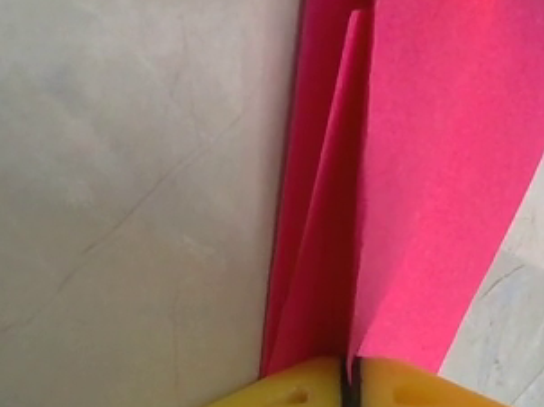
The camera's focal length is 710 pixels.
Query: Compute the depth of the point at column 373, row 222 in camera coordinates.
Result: 92 mm
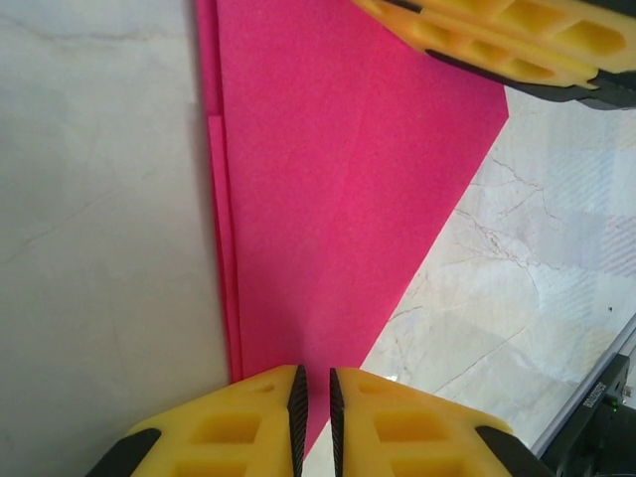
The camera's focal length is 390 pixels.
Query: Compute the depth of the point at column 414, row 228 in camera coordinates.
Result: 114 mm
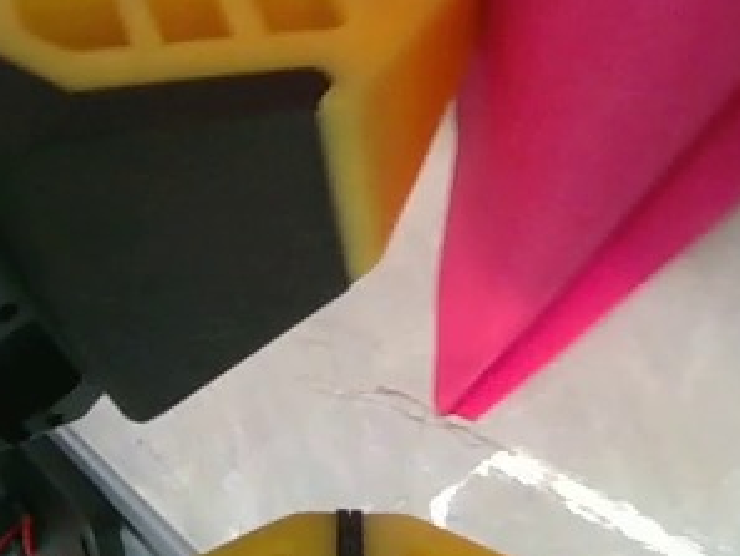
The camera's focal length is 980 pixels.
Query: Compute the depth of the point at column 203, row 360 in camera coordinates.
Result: 120 mm
